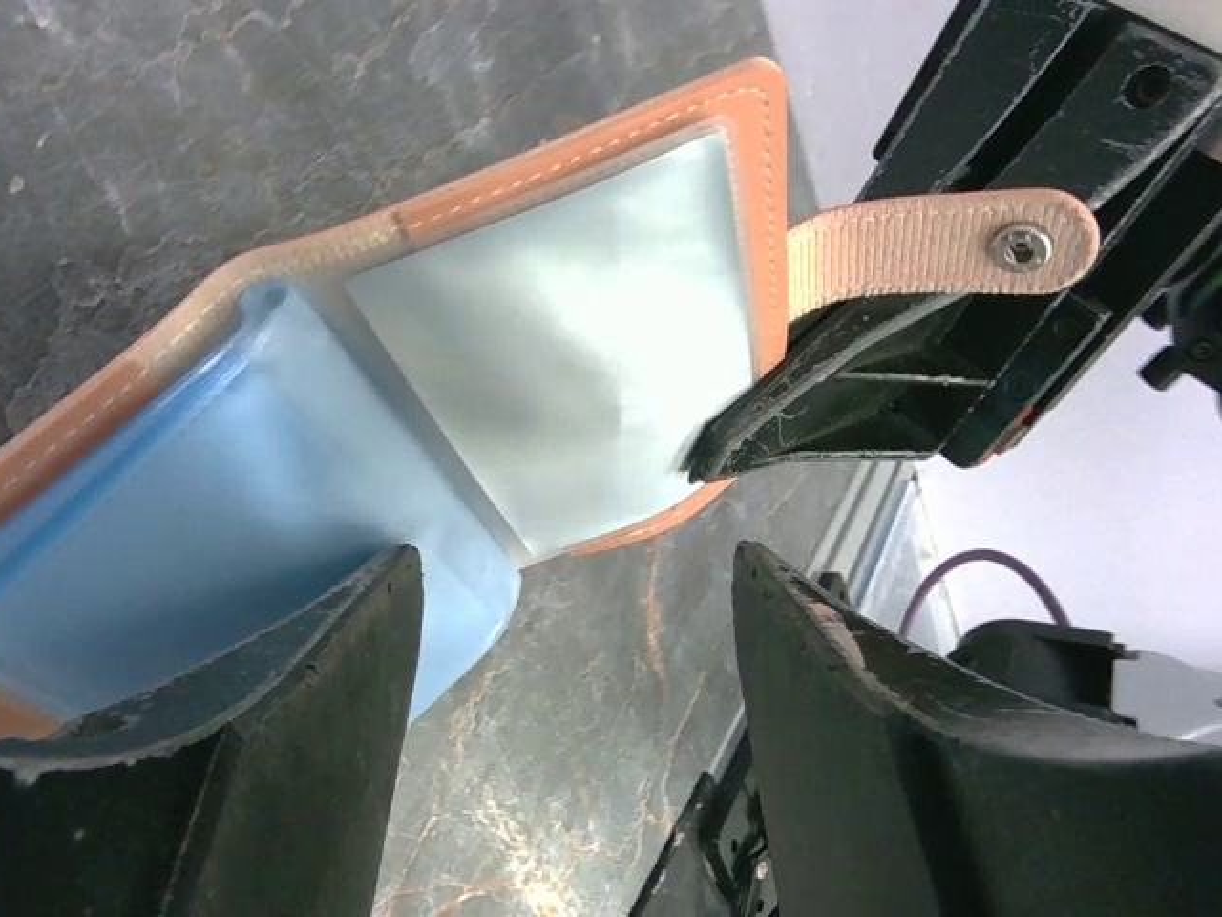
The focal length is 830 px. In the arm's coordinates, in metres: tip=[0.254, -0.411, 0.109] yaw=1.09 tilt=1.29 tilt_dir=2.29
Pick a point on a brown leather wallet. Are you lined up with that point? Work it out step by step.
Brown leather wallet: at (883, 247)
Going straight down, the gripper lands at: (468, 573)
Gap right in the image ~ 0.032 m
Gap up in the image ~ 0.060 m
Image right, in the arm's axes = (cos(yaw), sin(yaw)) = (cos(1.09), sin(1.09)) = (0.462, 0.887)
Image up, in the arm's axes = (-sin(yaw), cos(yaw)) = (-0.887, 0.462)
Move = gap right * image right + gap up * image up = 0.032 * (0.462, 0.887) + 0.060 * (-0.887, 0.462) = (-0.038, 0.056) m
Target = tip + move = (0.254, -0.411) + (-0.038, 0.056) = (0.216, -0.355) m
Distance to move = sqrt((-0.038)**2 + 0.056**2) = 0.068 m
Lined up (within 0.02 m)? 0.068 >= 0.02, so no
